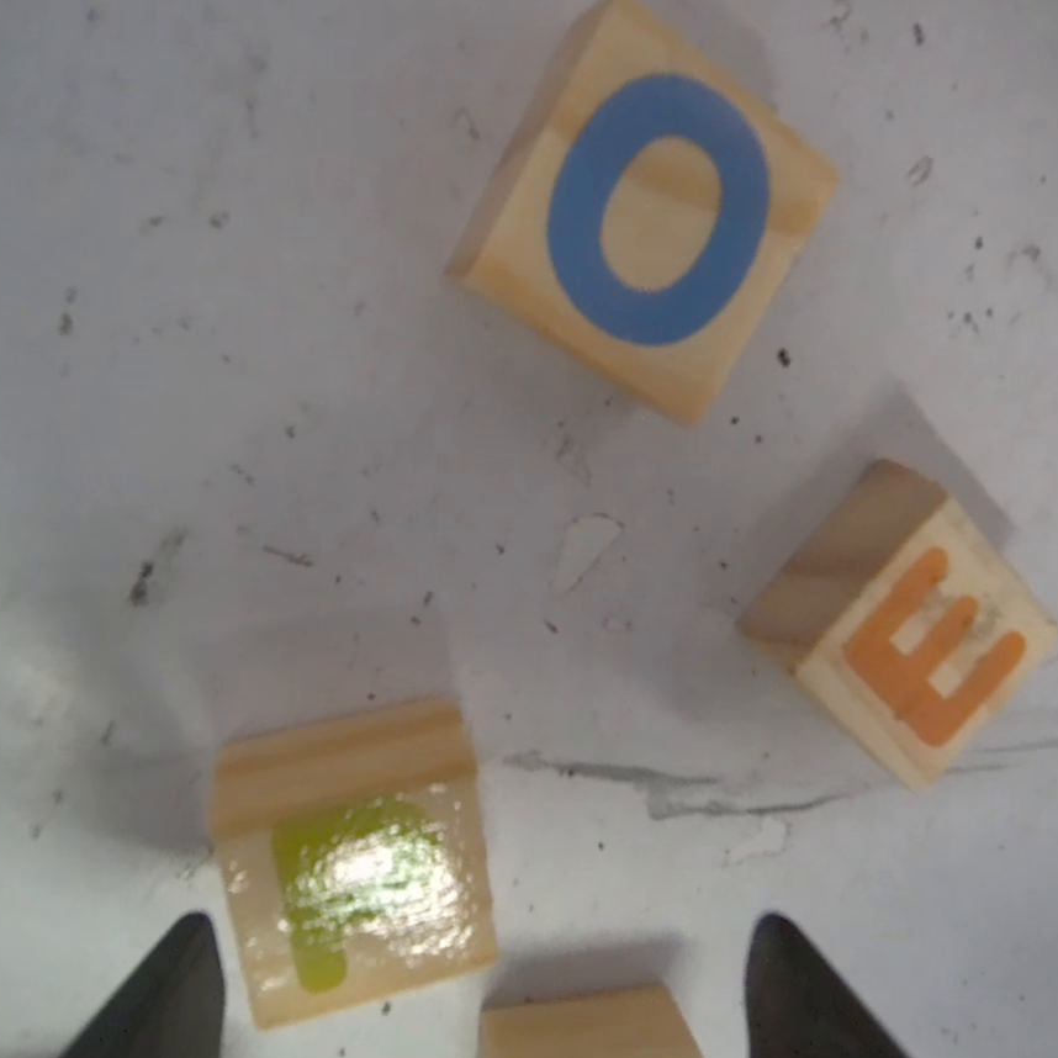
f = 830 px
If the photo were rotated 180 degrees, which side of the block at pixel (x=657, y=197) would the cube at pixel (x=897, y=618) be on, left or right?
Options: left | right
left
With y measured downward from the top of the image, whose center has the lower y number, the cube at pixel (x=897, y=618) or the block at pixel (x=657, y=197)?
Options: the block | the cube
the block
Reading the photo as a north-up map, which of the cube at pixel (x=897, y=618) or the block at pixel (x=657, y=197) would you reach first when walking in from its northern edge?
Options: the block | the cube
the block
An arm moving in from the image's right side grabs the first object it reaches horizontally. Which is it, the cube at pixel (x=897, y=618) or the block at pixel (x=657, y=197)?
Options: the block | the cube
the cube
